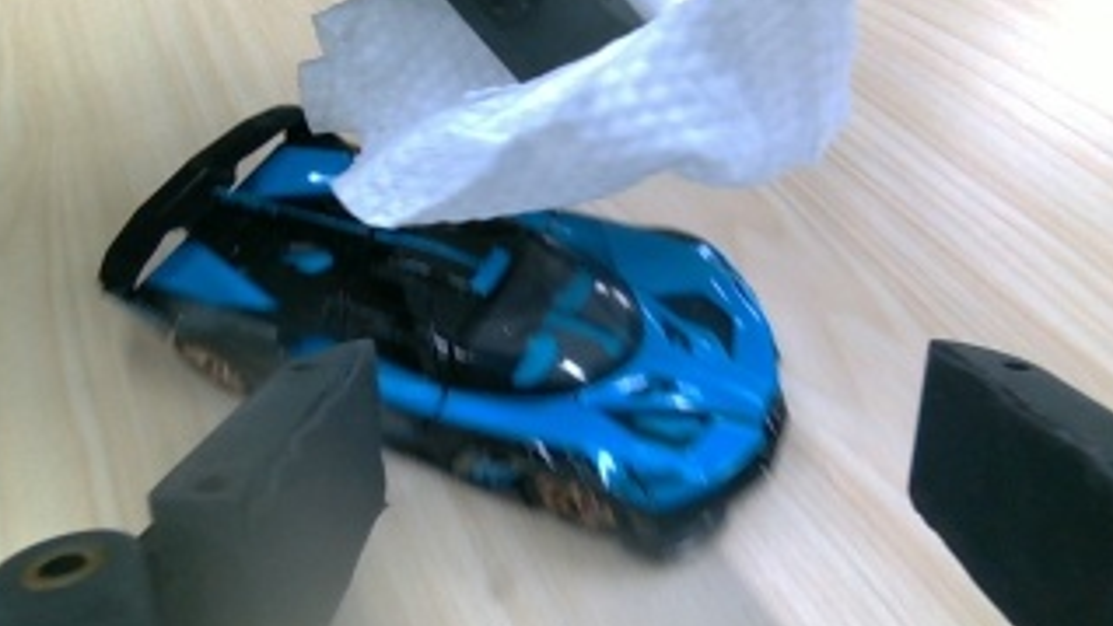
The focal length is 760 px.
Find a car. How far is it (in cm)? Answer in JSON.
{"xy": [565, 326], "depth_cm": 15.9}
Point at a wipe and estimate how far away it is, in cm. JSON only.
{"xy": [705, 103], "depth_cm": 12.2}
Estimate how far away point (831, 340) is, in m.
0.183
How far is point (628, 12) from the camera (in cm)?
12.9
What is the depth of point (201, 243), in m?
0.177
